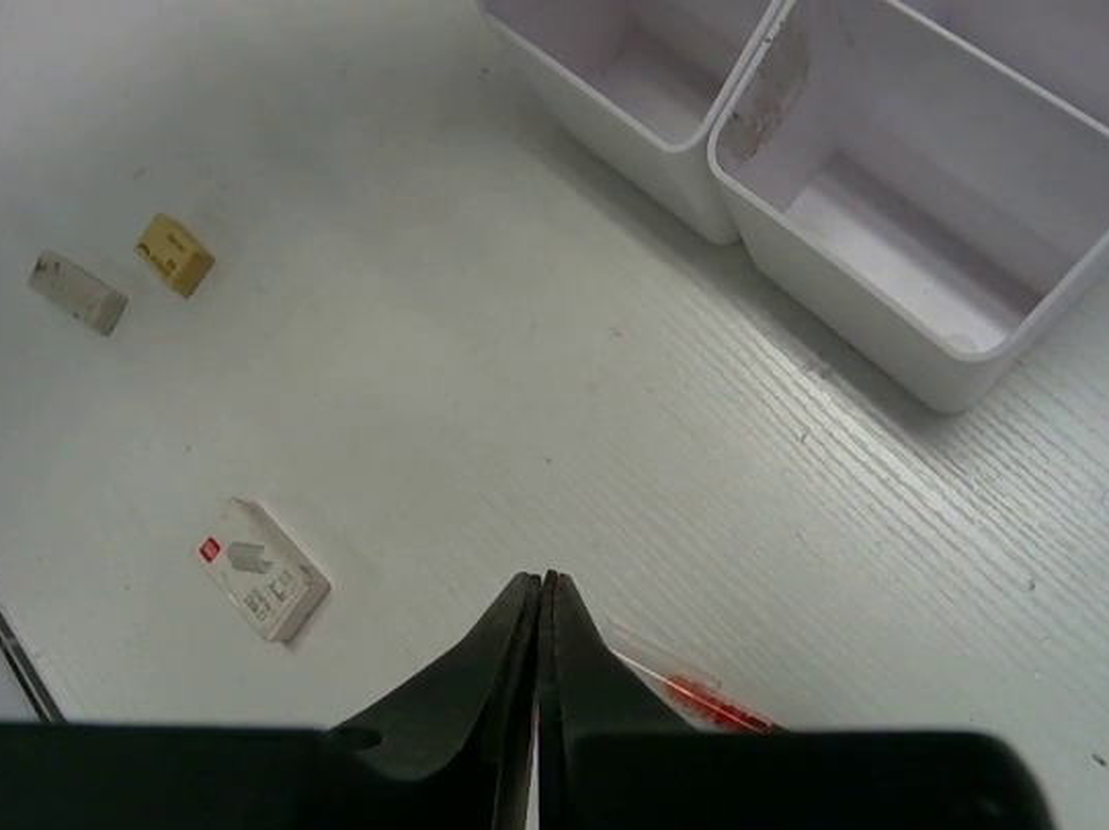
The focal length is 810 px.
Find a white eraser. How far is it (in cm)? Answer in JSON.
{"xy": [251, 558], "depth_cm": 32.2}
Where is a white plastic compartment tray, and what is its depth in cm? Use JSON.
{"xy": [937, 164], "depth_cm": 22.5}
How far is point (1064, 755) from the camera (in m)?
0.231
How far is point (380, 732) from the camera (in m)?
0.077
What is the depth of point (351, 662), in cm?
31.8
